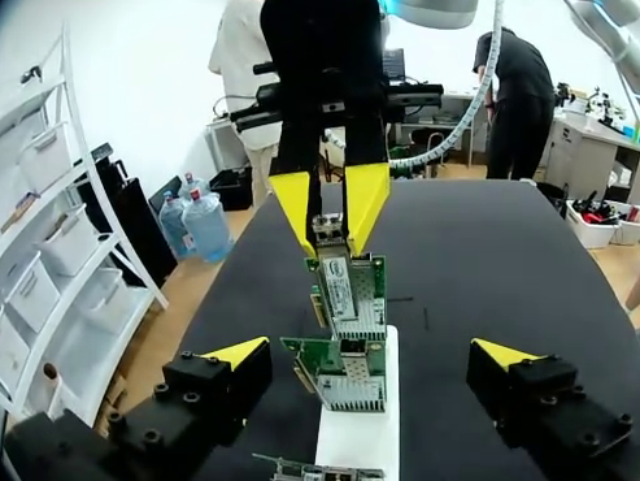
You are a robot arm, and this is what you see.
Is point 471,40 nearer to the camera than the module at 326,233, or the other way round? module at 326,233
depth of point 500,234
I need it in cm. Just the number. 41.5
Between the module at 326,233 and point 500,234, how far is it (cm)? Just the number. 43.0
Is the camera more than 48cm away from point 553,319? (yes/no) no
Find the distance between point 371,194 and the camera. I need it in cm. Just the number. 13.0
How far is point 265,332 from where the picture was taken (cm)? Just the number. 35.5
I'd like the distance from the camera to point 457,234. I need it in cm. Just the number. 44.1
I'd like to know the distance between point 566,237 and point 553,319. I need it in cm. Just the number. 22.2
